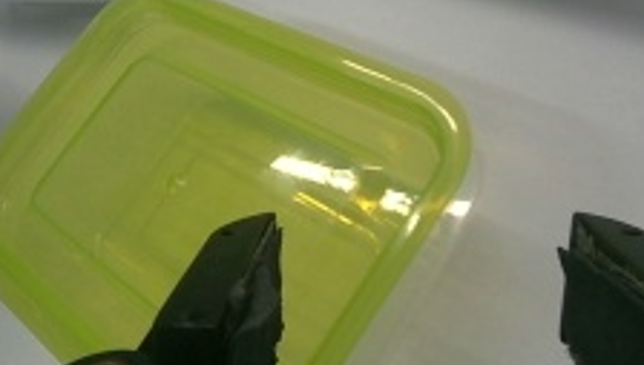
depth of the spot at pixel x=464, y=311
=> 0.180 m
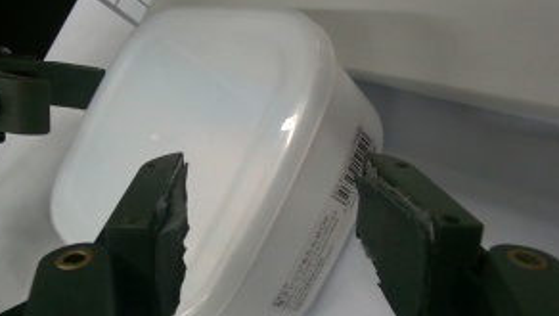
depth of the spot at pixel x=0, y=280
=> 0.315 m
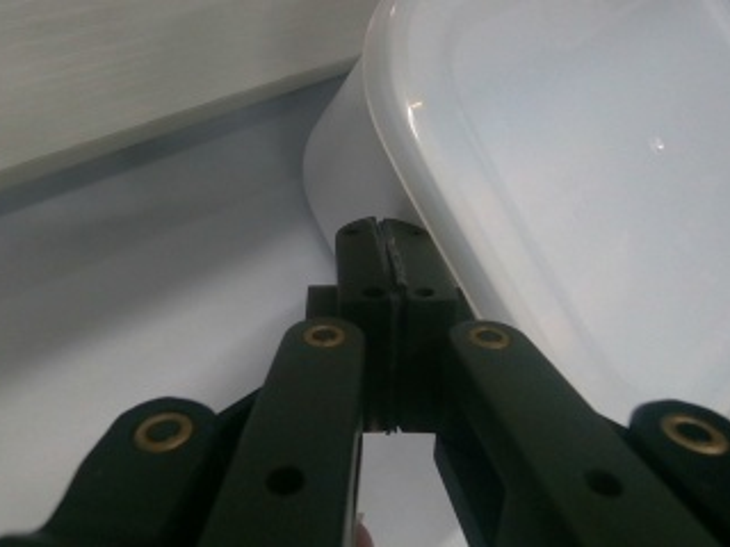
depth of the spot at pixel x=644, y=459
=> 0.059 m
